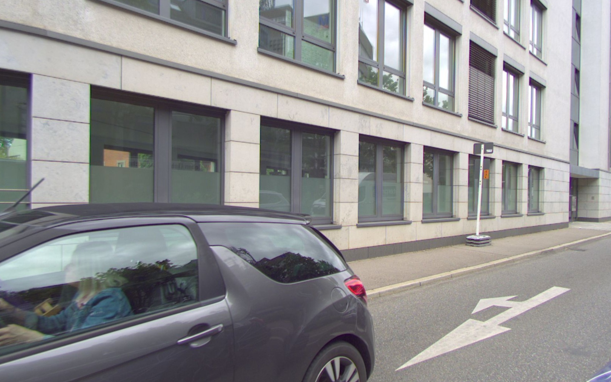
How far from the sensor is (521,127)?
15.4m

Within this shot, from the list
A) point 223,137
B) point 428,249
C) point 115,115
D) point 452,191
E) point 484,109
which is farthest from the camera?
point 484,109

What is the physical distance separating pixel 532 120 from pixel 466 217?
7.53 metres

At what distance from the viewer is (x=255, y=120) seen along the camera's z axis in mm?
6545

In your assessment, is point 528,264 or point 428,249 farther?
point 428,249

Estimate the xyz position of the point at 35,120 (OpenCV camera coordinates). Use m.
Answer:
(-3.26, -0.82, 4.46)

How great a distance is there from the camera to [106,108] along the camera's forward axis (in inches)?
280

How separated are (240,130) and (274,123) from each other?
93cm

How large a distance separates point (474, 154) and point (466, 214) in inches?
85.0

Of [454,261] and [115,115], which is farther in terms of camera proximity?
[454,261]

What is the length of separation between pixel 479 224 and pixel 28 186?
11258mm

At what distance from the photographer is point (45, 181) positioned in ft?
14.8

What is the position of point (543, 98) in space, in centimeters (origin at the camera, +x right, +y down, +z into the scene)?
(1075, -401, 1720)

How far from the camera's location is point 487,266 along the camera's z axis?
8388 millimetres

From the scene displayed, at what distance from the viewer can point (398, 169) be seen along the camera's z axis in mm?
10154

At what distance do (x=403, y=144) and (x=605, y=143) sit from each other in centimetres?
2242

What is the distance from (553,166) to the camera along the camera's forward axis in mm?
17521

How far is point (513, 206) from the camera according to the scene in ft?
49.3

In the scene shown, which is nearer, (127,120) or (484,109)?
(127,120)

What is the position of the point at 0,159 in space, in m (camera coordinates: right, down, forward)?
(-3.72, -0.37, 4.49)

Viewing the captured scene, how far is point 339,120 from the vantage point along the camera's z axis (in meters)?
8.02

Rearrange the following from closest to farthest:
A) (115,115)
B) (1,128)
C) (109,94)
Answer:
(1,128)
(109,94)
(115,115)

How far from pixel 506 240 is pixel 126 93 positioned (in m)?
12.0
